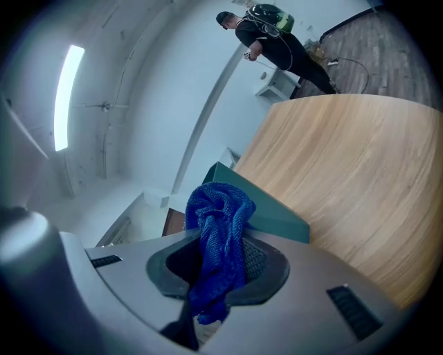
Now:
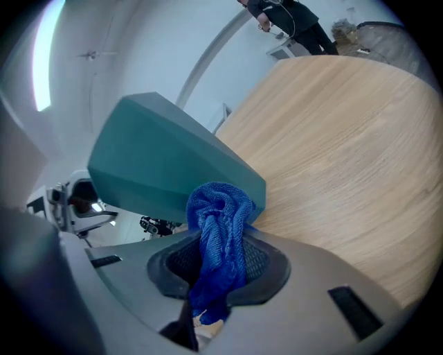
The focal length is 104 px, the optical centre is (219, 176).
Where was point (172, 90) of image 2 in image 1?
[180, 140]
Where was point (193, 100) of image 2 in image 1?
[200, 148]
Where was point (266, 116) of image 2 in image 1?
[281, 161]
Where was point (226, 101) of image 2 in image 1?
[230, 145]
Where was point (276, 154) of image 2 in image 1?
[300, 196]
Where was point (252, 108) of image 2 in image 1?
[264, 154]
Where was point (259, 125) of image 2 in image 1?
[276, 171]
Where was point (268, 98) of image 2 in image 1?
[277, 144]
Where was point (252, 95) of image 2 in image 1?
[258, 140]
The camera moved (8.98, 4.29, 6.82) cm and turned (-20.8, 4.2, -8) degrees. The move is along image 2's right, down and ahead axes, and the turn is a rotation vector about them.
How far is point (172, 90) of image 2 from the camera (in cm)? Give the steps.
In image 1: (180, 140)
Lens distortion: too large to triangulate
Depth ≈ 149.0 cm
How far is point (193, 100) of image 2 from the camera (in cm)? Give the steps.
In image 1: (200, 148)
Lens distortion: too large to triangulate
Depth ≈ 173.2 cm
